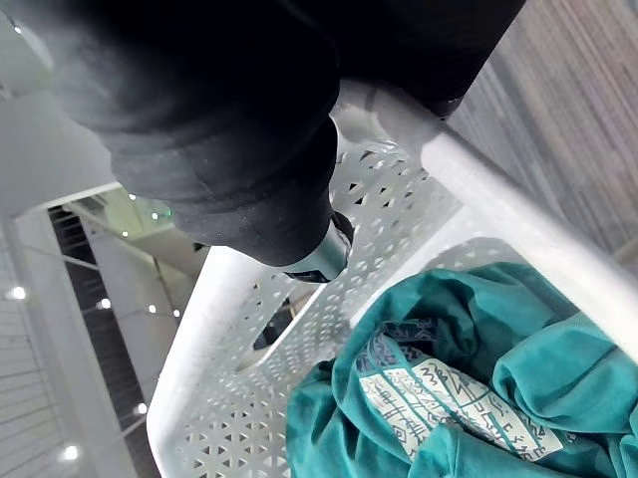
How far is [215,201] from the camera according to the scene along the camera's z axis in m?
0.061

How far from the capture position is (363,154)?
0.106 m

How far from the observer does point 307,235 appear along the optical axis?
0.252ft

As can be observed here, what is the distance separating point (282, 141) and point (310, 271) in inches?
2.26

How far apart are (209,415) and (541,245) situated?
231 millimetres

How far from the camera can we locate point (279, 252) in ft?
0.252

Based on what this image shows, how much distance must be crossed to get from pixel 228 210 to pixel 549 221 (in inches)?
2.87

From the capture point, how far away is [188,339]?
150 millimetres

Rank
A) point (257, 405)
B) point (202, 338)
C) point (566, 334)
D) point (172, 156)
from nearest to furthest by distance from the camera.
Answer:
point (172, 156) → point (566, 334) → point (202, 338) → point (257, 405)

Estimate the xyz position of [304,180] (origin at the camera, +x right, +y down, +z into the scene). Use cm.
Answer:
(-0.1, -1.5, 6.6)

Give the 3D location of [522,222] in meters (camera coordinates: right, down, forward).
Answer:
(0.050, -0.006, 0.071)

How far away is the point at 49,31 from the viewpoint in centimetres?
3.7

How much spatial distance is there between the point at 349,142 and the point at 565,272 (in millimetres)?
66

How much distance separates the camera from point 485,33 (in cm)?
6.8

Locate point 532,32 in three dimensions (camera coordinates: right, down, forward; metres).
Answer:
(0.492, -0.481, 0.662)

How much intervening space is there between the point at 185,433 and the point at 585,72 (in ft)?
2.952

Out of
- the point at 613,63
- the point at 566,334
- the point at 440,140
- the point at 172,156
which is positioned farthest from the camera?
the point at 613,63

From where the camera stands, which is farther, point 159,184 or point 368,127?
point 368,127

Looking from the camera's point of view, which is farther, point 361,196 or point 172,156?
point 361,196

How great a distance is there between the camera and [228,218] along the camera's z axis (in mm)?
65

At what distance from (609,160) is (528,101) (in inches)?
8.86

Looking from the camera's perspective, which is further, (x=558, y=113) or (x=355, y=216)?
(x=558, y=113)

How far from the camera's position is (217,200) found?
6.1cm
